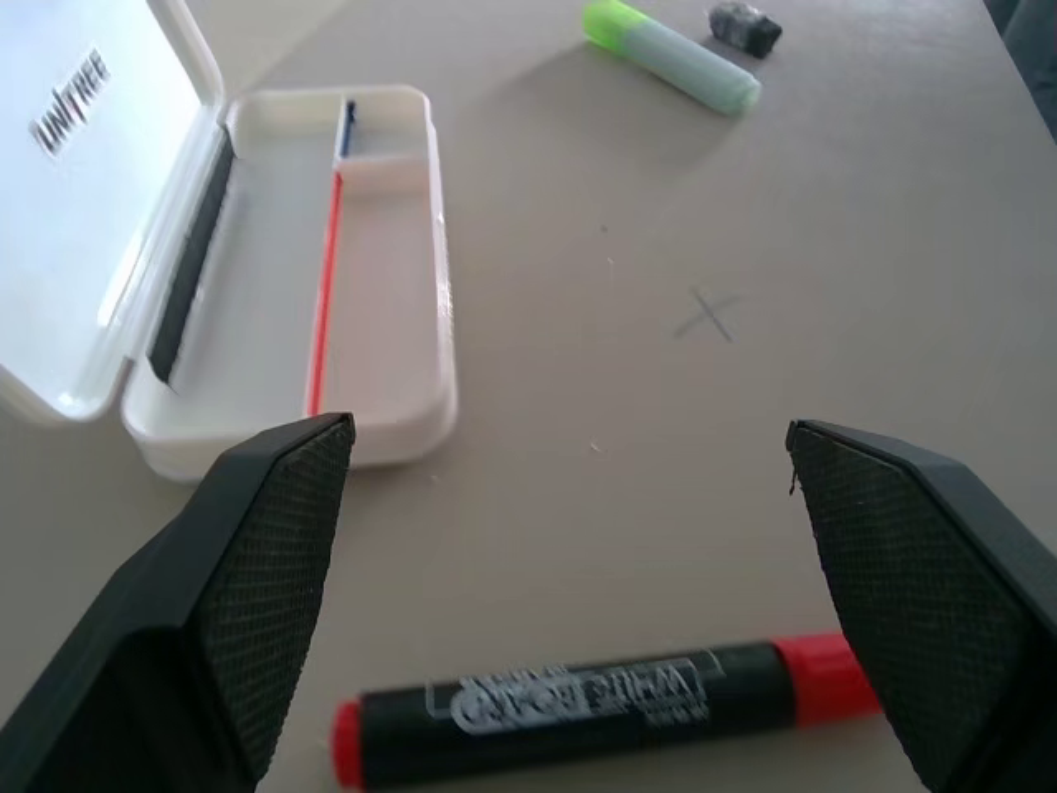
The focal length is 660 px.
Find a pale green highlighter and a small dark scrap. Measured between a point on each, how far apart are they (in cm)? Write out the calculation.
Pale green highlighter: at (615, 25), depth ≈ 33.5 cm
Small dark scrap: at (744, 25), depth ≈ 34.1 cm
Offset across the image ≈ 6.9 cm
Depth offset = 34.1 - 33.5 = 0.6 cm
Distance = √(offset across the image² + depth offset²) = √(6.9² + 0.6²) = 6.9 cm
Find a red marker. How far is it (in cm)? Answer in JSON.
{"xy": [530, 717], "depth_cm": 13.9}
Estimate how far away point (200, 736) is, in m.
0.06
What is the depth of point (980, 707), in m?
0.06
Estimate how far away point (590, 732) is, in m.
0.14
